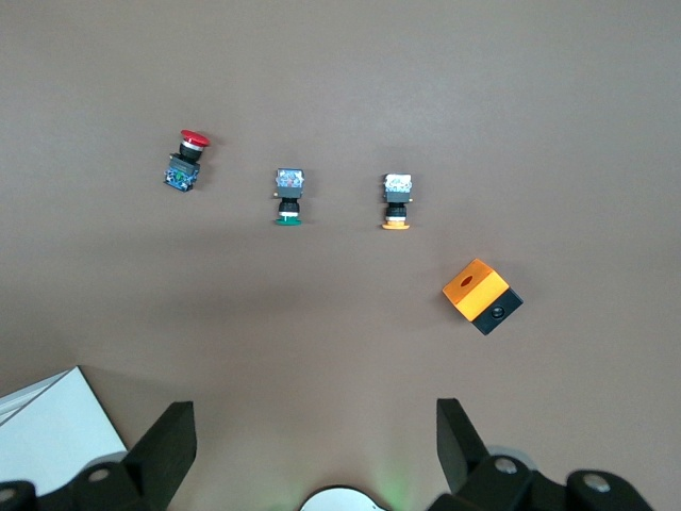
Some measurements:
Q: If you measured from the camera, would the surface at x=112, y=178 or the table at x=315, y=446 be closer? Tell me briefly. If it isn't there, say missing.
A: The surface at x=112, y=178, I think.
